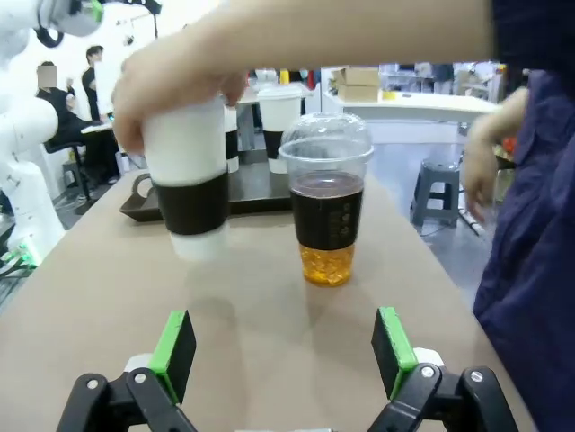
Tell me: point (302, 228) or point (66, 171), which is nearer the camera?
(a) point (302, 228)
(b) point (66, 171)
a
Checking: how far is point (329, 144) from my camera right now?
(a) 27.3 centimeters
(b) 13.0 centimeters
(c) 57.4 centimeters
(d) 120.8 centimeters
a
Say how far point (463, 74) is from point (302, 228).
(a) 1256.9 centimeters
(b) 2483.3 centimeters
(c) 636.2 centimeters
c
